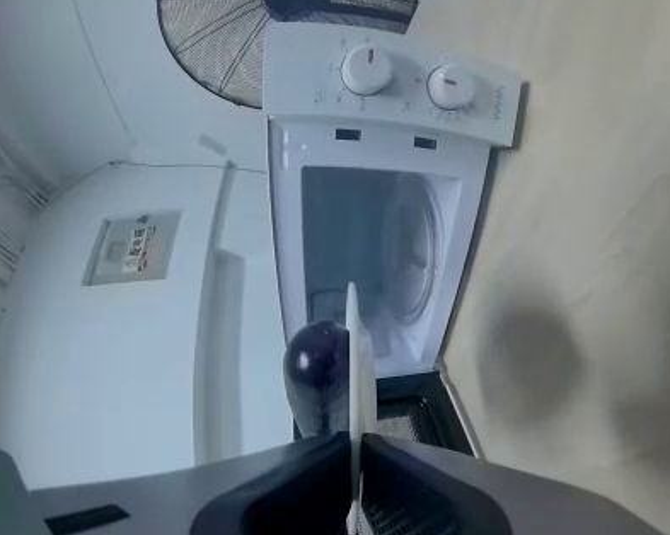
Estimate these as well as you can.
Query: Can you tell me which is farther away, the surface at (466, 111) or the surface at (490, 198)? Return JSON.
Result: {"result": "surface at (490, 198)"}
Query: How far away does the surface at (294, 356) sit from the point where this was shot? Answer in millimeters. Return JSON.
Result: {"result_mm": 116}
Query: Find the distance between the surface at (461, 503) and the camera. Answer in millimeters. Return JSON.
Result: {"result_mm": 49}
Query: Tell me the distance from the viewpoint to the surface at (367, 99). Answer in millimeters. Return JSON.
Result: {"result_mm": 205}
